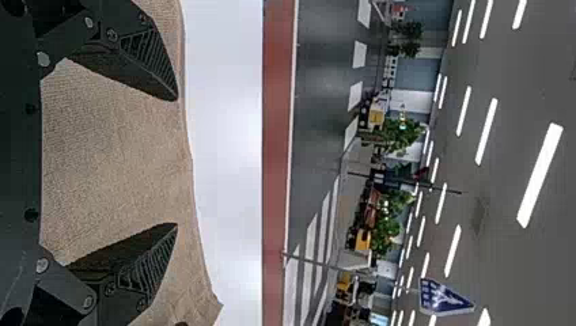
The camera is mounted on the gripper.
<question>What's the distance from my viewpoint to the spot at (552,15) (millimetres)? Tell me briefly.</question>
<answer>Relative to the camera, the spot at (552,15) sits at a depth of 3801 mm.</answer>
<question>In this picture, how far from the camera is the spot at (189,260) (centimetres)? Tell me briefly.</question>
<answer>In camera coordinates, the spot at (189,260) has a depth of 36.9 cm.</answer>
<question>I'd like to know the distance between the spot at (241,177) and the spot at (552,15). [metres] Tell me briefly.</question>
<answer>The 3D distance between the spot at (241,177) and the spot at (552,15) comes to 5.202 m.</answer>
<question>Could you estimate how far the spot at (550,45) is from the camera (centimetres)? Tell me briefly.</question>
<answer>Looking through the camera, the spot at (550,45) is about 369.6 cm away.</answer>
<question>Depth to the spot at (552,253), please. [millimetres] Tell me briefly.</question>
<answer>In this image, the depth of the spot at (552,253) is roughly 2933 mm.</answer>
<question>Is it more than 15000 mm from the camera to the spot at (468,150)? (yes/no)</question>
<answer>no</answer>
